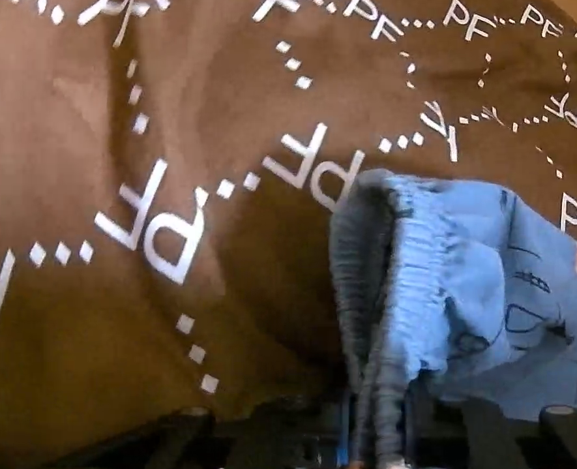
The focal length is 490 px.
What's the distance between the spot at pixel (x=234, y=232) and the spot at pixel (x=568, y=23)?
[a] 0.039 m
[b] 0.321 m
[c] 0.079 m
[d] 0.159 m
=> [b]
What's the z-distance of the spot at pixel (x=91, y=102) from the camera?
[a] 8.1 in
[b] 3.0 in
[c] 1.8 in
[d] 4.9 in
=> [d]
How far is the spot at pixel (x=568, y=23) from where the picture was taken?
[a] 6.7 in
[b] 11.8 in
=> [b]
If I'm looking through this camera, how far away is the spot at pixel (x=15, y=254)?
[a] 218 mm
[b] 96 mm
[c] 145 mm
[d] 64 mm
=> [b]
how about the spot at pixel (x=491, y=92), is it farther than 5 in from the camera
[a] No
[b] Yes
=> [b]
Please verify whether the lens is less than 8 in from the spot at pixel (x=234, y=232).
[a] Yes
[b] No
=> [a]
